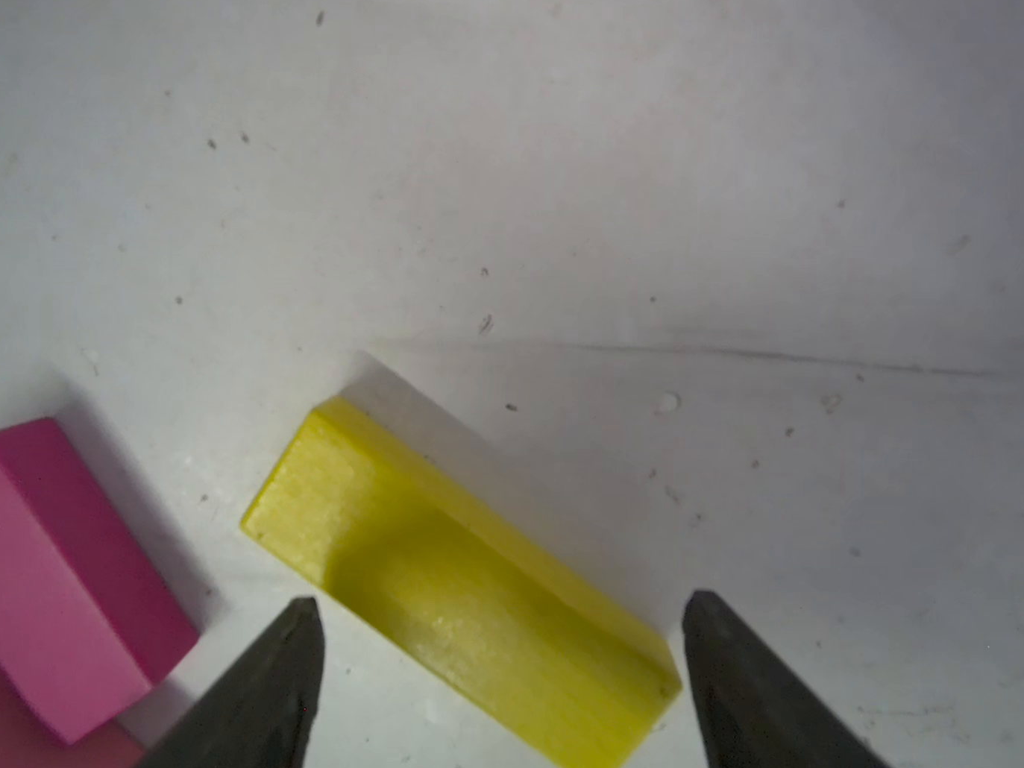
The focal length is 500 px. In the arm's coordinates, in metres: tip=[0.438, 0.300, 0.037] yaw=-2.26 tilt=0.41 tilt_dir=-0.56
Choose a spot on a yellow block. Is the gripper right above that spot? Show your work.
Yellow block: at (456, 582)
Where the gripper would land: (501, 613)
Error right in the picture ≈ -0.009 m
Error up in the picture ≈ 0.006 m
Picture right, in the arm's axes = (cos(yaw), sin(yaw)) = (cos(-2.26), sin(-2.26)) = (-0.636, -0.772)
Picture up, in the arm's axes = (-sin(yaw), cos(yaw)) = (0.772, -0.636)
Move = error right * picture right + error up * picture up = -0.009 * (-0.636, -0.772) + 0.006 * (0.772, -0.636) = (0.010, 0.003) m
Target = tip + move = (0.438, 0.300) + (0.010, 0.003) = (0.448, 0.303) m
Length of the move = sqrt(0.010^2 + 0.003^2) = 0.010 m
Lined up (within 0.02 m)? 0.010 < 0.02, so yes
